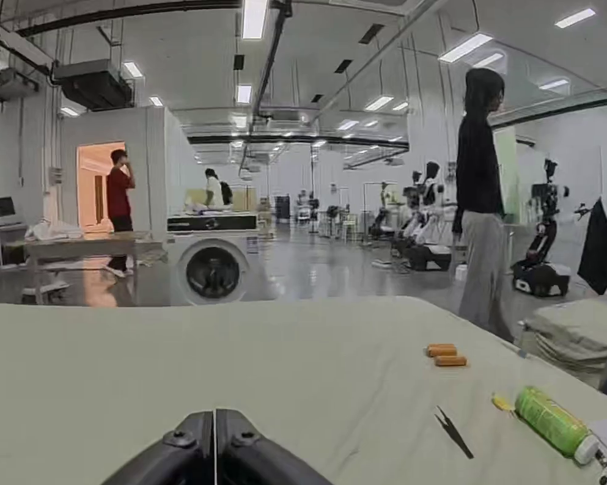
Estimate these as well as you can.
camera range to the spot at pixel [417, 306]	1.15 metres
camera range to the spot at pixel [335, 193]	8.52 metres
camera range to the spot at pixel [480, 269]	1.71 metres
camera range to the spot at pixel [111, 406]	0.48 metres
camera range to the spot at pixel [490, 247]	1.69 metres
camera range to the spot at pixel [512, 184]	4.62 metres
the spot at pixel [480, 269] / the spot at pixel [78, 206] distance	7.21 metres
